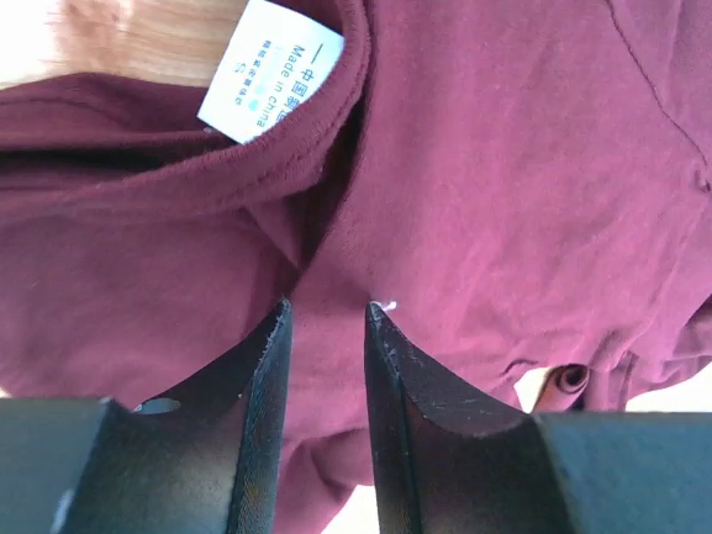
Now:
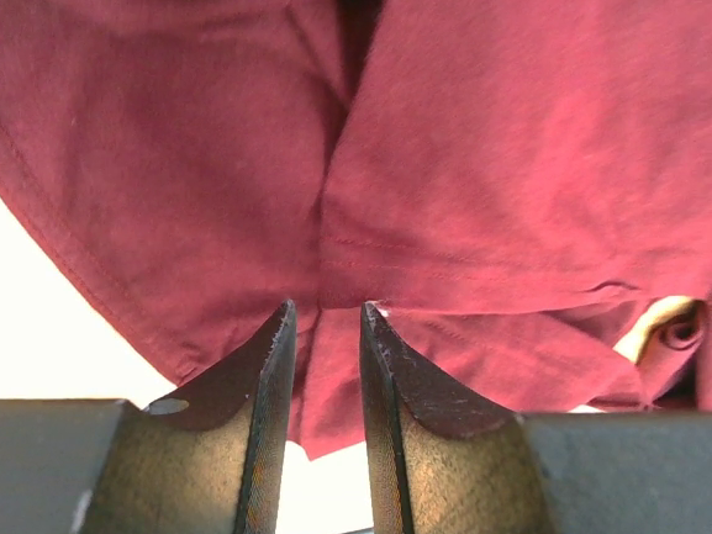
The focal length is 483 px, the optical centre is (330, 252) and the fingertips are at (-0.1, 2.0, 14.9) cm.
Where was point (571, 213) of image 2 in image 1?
[481, 320]
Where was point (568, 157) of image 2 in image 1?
[478, 278]
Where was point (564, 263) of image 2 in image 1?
[478, 357]
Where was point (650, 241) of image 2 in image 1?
[546, 326]
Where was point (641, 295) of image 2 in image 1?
[539, 367]
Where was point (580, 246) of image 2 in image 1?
[489, 342]
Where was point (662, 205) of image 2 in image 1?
[553, 301]
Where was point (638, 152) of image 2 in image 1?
[534, 265]
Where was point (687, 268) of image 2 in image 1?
[574, 343]
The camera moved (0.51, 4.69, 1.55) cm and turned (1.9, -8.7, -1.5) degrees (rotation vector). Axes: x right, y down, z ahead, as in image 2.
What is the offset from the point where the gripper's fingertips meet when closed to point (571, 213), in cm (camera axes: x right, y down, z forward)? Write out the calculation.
Same point in image 1: (481, 320)
Lens distortion: small
With the camera's turn undone = (481, 320) rotated by (-1.9, 8.7, 1.5) degrees = (565, 346)
Shift in y = 346 − 213 = 133 px
Pixels from centre = 346 − 252 = 94 px
Depth = (focal length × move down − pixels from centre × move ahead) ÷ shift = (483 × 4.69 − 94 × 1.55) ÷ 133 = (2265.27 − 145.7) ÷ 133 = 2119.57 ÷ 133 = 15.9 cm
Right of the camera = (x − centre x) × depth ÷ focal length = (571 − 330) × 15.9 ÷ 483 = 7.9 cm
Down from the camera = (y − centre y) × depth ÷ focal length = (213 − 252) × 15.9 ÷ 483 = -1.3 cm
From the fingertips = (right, down, depth) − fingertips = (7.9, -1.3, 15.9) − (-0.1, 2.0, 14.9) = (8.0, -3.3, 1.0) cm
Between the fingers? no
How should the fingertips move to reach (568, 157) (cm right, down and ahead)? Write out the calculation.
Same point in image 1: (478, 278)
Lens distortion: small
With the camera's turn undone = (478, 278) rotated by (-1.9, 8.7, 1.5) degrees = (562, 301)
Shift in y = 301 − 157 = 144 px
Pixels from centre = 301 − 252 = 49 px
Depth = (focal length × move down − pixels from centre × move ahead) ÷ shift = (483 × 4.69 − 49 × 1.55) ÷ 144 = (2265.27 − 75.95) ÷ 144 = 2189.32 ÷ 144 = 15.2 cm
Right of the camera = (x − centre x) × depth ÷ focal length = (568 − 330) × 15.2 ÷ 483 = 7.5 cm
Down from the camera = (y − centre y) × depth ÷ focal length = (157 − 252) × 15.2 ÷ 483 = -3.0 cm
From the fingertips = (right, down, depth) − fingertips = (7.5, -3.0, 15.2) − (-0.1, 2.0, 14.9) = (7.6, -5.0, 0.3) cm
Between the fingers? no
